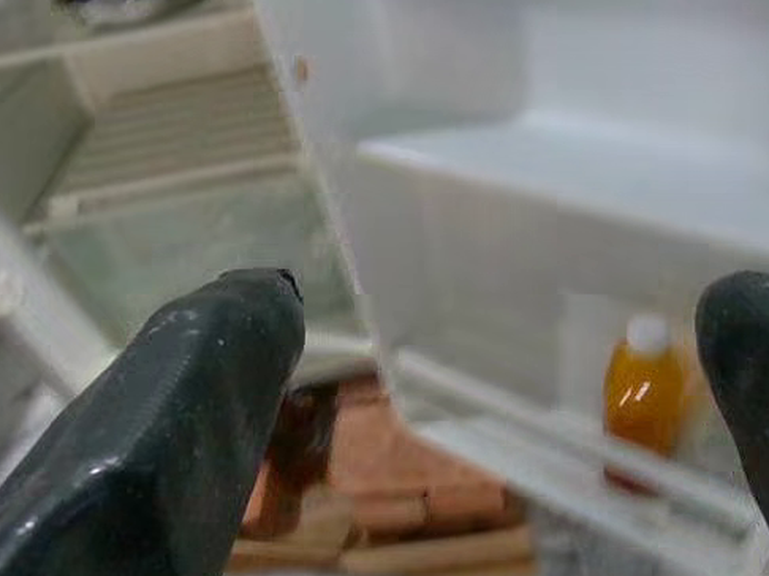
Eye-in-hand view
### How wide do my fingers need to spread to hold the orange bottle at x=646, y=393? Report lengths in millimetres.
58

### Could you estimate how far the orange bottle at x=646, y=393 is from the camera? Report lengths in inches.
18

